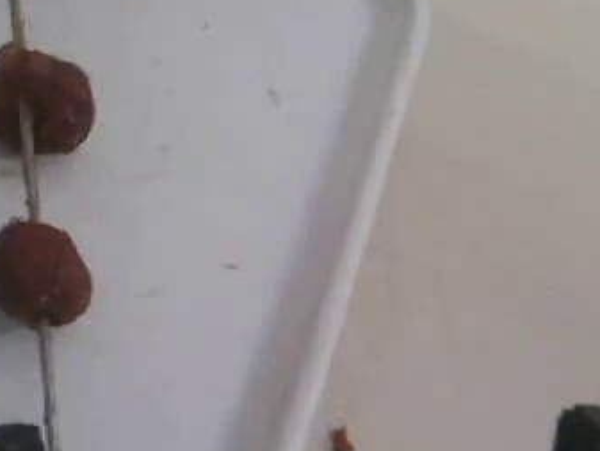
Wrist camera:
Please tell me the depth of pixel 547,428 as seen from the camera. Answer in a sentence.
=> Pixel 547,428 sits 26.7 cm from the camera.
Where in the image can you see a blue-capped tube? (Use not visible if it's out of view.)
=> not visible
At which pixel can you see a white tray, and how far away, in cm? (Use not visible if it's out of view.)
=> 219,109, 27.3 cm
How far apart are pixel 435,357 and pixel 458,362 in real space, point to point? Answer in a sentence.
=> A string stretched from pixel 435,357 to pixel 458,362 would measure 0.8 cm.
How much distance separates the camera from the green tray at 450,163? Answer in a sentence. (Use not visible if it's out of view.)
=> not visible
